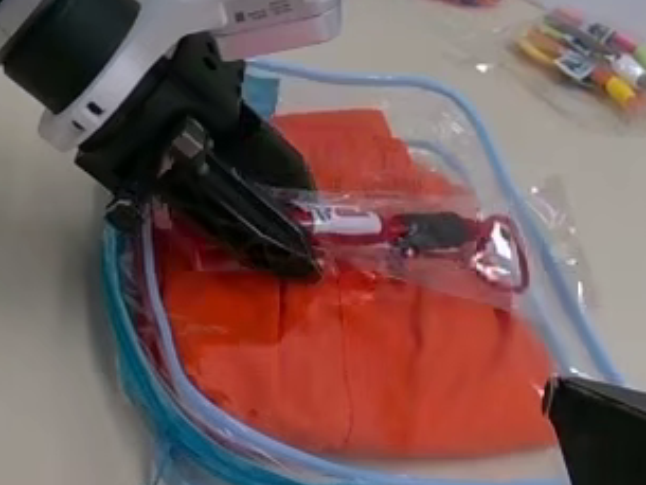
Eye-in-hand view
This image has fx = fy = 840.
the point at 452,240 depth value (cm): 38
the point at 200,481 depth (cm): 27
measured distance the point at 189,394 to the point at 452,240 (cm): 16
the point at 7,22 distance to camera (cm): 26
